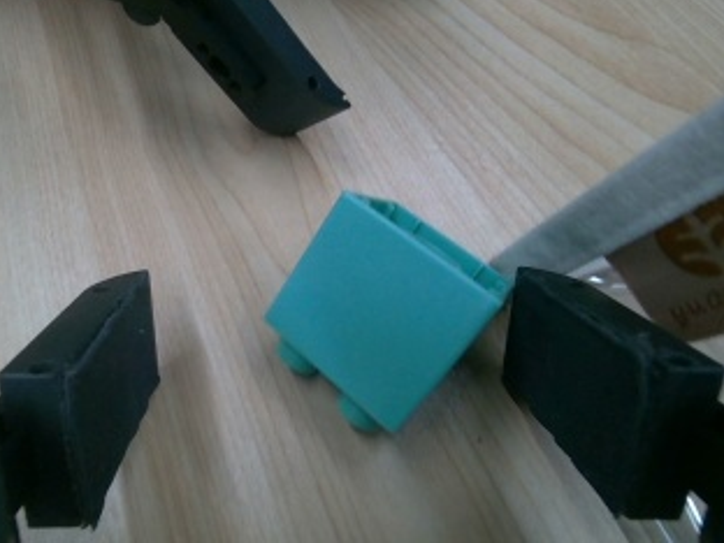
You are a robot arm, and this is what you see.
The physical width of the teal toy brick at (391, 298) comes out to 2.8 centimeters.
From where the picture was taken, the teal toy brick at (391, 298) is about 7.6 centimeters away.
